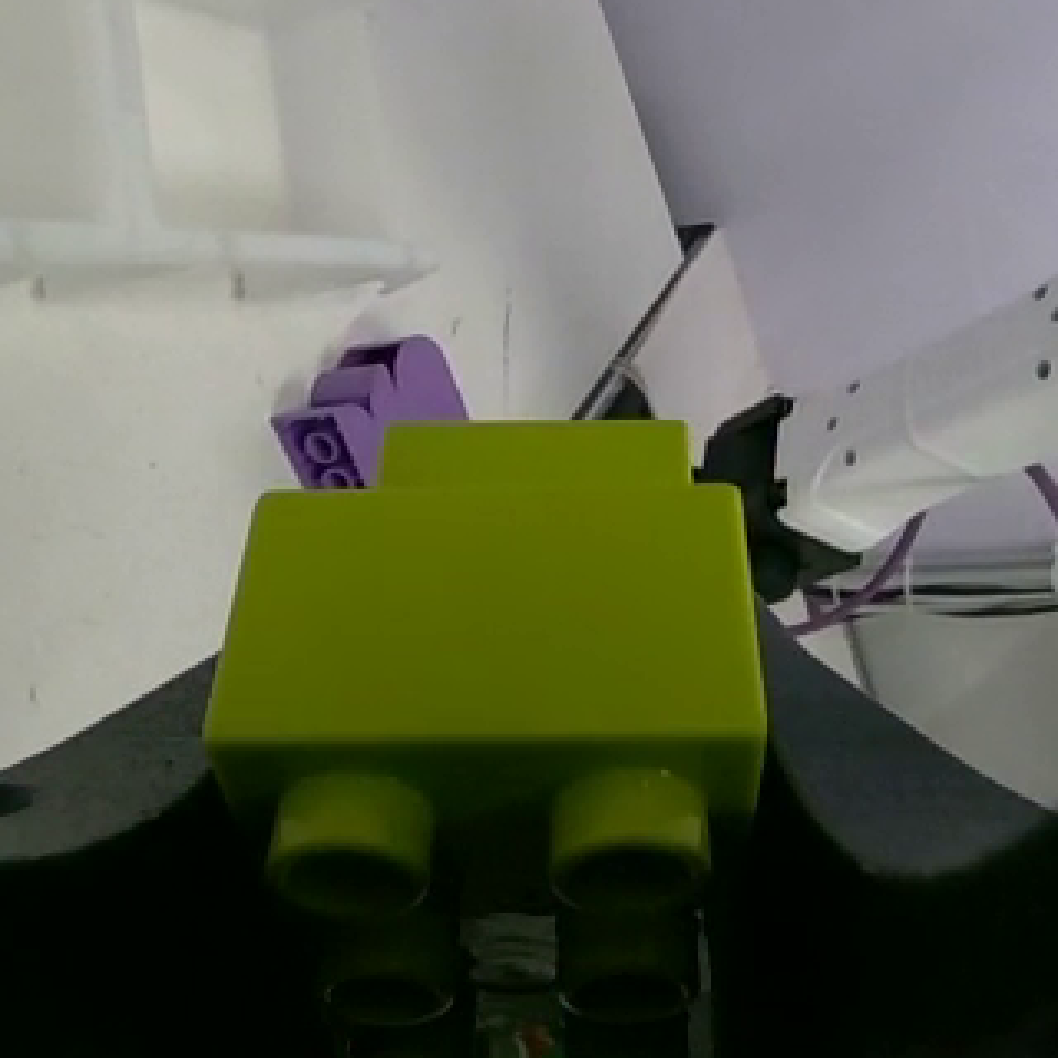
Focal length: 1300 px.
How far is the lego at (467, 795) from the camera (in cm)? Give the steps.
Physical size: about 3.3 cm
Edge pixels: (226, 795), (755, 795)
Apparent size = 755 - 226 = 529 px
Distance from the camera = focal length * physical size / apparent size = 1300 * 3.3 / 529 = 8.1 cm
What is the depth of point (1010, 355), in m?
0.483
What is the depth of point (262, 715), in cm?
8.4
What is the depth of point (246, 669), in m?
0.087
